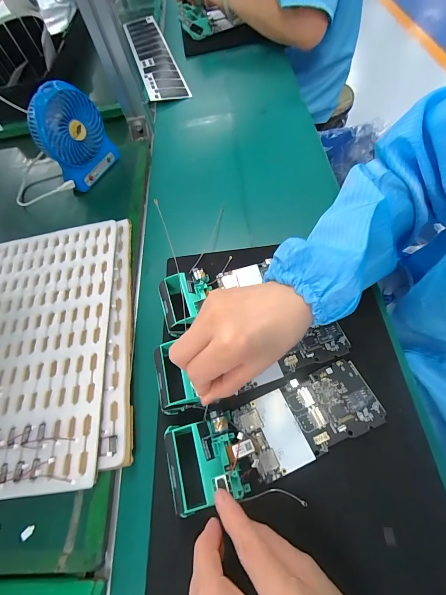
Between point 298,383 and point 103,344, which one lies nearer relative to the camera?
point 298,383

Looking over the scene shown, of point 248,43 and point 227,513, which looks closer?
point 227,513

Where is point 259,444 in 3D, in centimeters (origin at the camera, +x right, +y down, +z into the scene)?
(3.3, 13.5, 26.7)

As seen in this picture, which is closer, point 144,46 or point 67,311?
point 67,311

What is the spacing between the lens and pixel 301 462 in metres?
0.257

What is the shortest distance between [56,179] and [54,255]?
8.06 inches

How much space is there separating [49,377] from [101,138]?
0.378 m

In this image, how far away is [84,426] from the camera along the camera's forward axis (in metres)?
0.276

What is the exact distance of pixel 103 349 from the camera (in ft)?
1.041

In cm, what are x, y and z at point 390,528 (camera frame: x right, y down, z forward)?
(13.4, 18.5, 23.2)

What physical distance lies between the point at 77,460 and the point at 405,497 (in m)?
0.283

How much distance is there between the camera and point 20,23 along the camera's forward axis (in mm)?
671

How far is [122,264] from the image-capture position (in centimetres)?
38.3

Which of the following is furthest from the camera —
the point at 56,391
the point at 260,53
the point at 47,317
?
the point at 260,53

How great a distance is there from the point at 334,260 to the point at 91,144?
1.419 ft

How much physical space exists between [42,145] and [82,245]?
16.4cm

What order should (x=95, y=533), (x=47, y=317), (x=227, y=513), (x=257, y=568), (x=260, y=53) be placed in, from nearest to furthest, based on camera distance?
(x=257, y=568) < (x=227, y=513) < (x=95, y=533) < (x=47, y=317) < (x=260, y=53)

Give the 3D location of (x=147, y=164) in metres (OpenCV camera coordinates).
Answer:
(-0.129, -0.228, 0.496)

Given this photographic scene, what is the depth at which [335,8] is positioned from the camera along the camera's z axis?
1.868 ft

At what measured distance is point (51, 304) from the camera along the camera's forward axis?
351 mm

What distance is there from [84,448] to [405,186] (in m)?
0.387

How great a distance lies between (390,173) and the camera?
10.81 inches

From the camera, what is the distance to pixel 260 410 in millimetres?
284
